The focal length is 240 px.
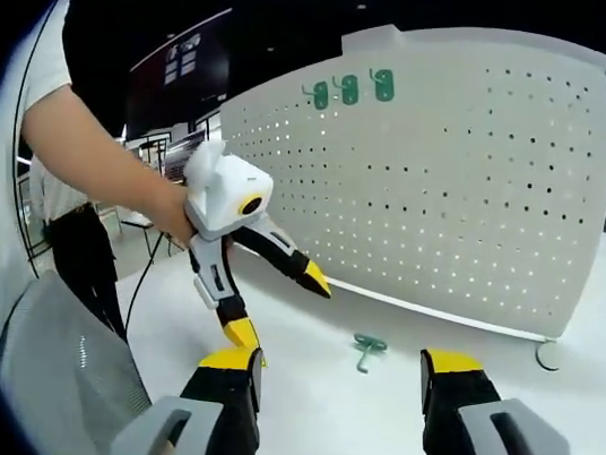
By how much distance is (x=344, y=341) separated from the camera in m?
0.283

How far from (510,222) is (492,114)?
0.124m

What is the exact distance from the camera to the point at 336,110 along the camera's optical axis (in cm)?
31.3

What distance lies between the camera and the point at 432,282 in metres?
0.287

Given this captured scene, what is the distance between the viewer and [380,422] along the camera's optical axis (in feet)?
0.535

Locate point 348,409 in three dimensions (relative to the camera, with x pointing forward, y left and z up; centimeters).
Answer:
(18.6, -3.9, -18.2)

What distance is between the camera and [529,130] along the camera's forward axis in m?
0.150

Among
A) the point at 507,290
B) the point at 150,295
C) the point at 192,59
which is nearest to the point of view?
the point at 507,290

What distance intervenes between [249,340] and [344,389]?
11.8cm

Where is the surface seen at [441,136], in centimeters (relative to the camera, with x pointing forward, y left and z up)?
(22.7, -15.5, 10.8)

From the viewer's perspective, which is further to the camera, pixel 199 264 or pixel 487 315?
pixel 487 315

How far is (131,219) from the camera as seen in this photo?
0.727 m

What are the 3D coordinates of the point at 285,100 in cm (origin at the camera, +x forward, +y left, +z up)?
(37.1, 3.6, 21.8)

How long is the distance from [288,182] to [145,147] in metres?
5.428

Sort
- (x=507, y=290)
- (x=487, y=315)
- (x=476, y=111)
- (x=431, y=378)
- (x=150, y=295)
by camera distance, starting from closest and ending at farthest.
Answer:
1. (x=431, y=378)
2. (x=476, y=111)
3. (x=507, y=290)
4. (x=487, y=315)
5. (x=150, y=295)

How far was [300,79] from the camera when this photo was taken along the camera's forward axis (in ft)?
1.105

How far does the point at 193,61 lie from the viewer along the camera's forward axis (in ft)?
1.994

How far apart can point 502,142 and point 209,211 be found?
30.3 cm

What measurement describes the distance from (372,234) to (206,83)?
0.695m

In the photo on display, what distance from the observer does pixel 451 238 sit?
253 mm

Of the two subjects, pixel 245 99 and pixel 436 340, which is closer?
pixel 436 340

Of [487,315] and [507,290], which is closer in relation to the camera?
[507,290]

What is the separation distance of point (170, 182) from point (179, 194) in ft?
0.087
